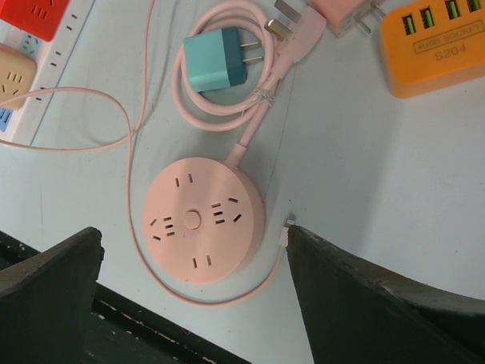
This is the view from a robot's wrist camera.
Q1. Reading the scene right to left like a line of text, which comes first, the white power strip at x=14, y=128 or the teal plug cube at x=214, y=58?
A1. The teal plug cube

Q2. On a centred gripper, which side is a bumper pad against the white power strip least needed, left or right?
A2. Right

